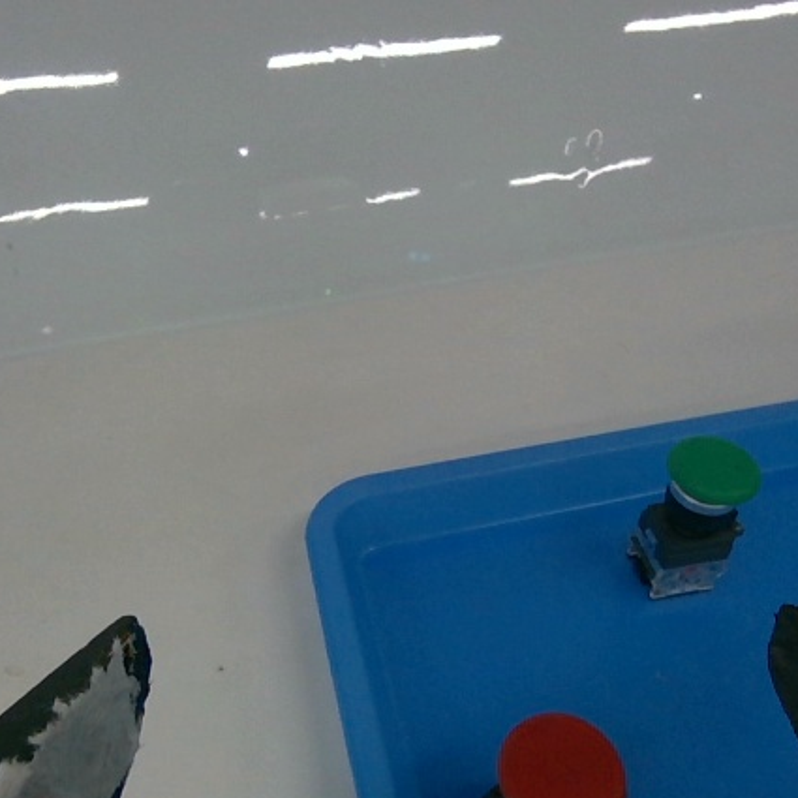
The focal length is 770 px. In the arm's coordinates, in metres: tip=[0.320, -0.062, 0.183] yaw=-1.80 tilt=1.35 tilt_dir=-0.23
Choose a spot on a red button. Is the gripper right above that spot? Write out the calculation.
Red button: at (562, 780)
Where the gripper would land: below the image
Error right in the image ~ 0.037 m
Error up in the image ~ 0.045 m
Image right, in the arm's axes = (cos(yaw), sin(yaw)) = (cos(-1.80), sin(-1.80)) = (-0.227, -0.974)
Image up, in the arm's axes = (-sin(yaw), cos(yaw)) = (0.974, -0.227)
Move = error right * image right + error up * image up = 0.037 * (-0.227, -0.974) + 0.045 * (0.974, -0.227) = (0.035, -0.046) m
Target = tip + move = (0.320, -0.062) + (0.035, -0.046) = (0.355, -0.108) m
Distance to move = sqrt(0.035**2 + (-0.046)**2) = 0.058 m
Lined up (within 0.02 m)? 0.058 >= 0.02, so no
